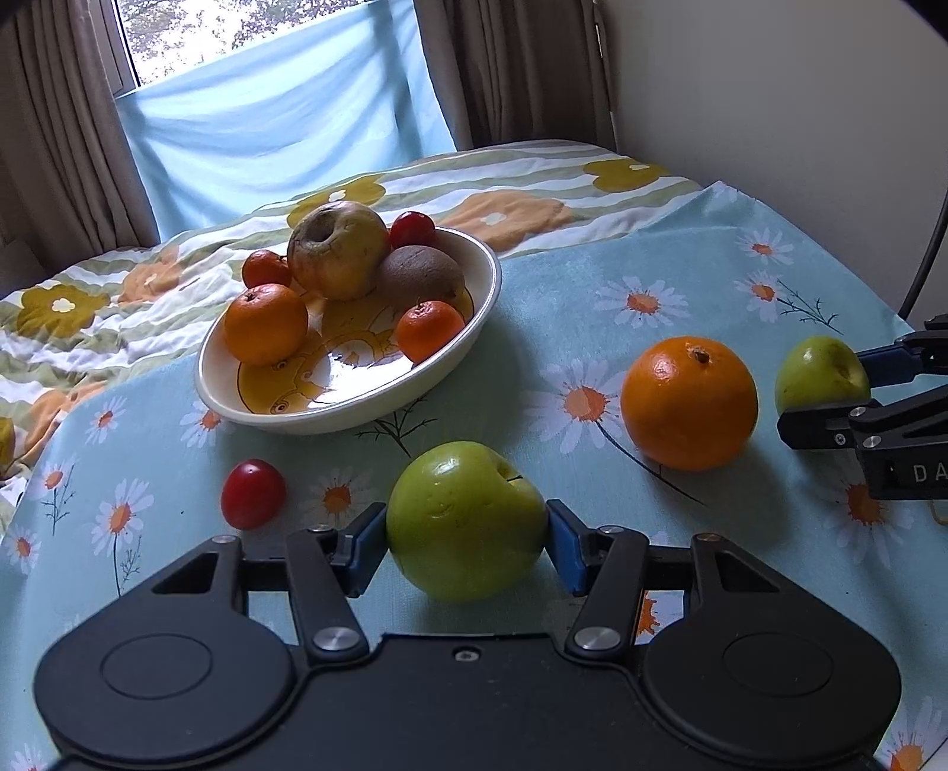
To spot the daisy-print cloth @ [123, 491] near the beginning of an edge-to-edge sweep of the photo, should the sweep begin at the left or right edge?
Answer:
Left.
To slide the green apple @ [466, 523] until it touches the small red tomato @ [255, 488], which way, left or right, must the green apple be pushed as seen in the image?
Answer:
Left.
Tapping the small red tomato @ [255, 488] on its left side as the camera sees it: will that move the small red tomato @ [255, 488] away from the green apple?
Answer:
No.
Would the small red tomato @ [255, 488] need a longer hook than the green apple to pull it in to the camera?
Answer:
Yes.
